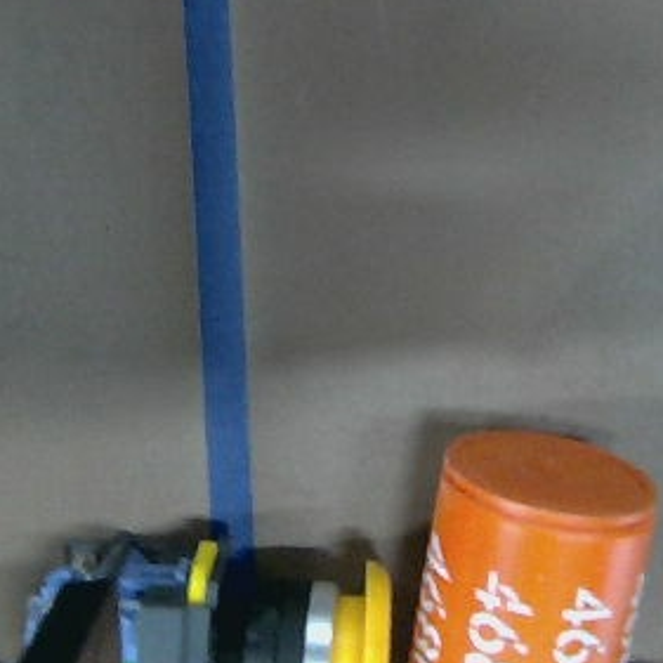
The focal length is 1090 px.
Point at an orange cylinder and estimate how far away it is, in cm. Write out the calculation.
Location: (541, 539)
Endpoints: (420, 587), (631, 626)
Size in the image = √((631 − 420)² + (626 − 587)²) = 215 px
Real size ≈ 4.4 cm
Depth = focal length × real size ÷ size in the image = 1090 × 4.4 ÷ 215 = 22.3 cm
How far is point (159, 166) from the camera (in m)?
0.240
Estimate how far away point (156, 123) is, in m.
0.239
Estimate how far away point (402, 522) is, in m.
0.258
